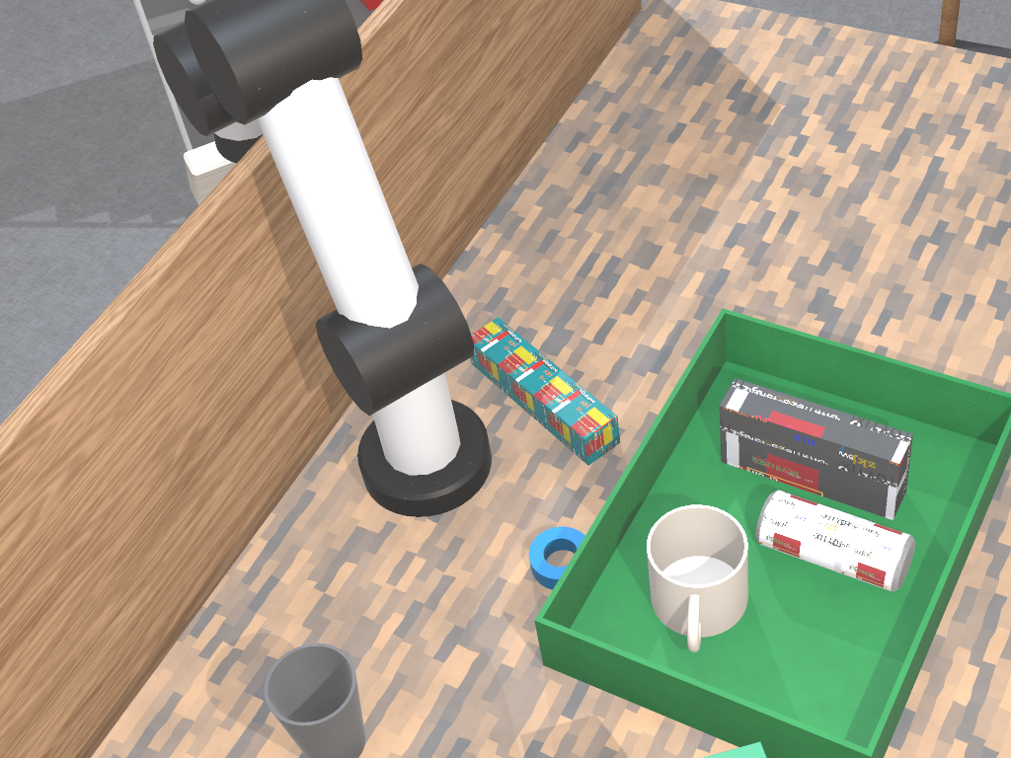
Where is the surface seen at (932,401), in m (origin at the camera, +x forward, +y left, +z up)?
(1.467, -0.409, -0.021)

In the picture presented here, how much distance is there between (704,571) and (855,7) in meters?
2.372

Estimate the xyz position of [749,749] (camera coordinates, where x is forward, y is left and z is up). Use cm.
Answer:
(97.0, -15.5, -23.5)

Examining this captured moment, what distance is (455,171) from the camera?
68.20 inches

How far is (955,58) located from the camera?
185.7cm

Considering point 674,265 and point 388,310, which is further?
point 674,265

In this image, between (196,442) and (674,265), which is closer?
(196,442)

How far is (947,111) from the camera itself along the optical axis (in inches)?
70.70

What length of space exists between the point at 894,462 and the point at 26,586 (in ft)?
2.474

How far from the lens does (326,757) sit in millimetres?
1302

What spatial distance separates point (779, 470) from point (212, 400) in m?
0.539

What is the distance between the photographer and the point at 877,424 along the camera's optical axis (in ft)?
4.560

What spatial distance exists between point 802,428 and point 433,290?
0.359 meters

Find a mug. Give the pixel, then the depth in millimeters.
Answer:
(698, 560), 1417 millimeters

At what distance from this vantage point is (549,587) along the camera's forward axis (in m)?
1.422

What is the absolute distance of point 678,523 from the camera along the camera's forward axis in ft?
4.519

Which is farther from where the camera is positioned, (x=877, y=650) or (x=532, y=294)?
(x=532, y=294)

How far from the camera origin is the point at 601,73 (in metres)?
1.921
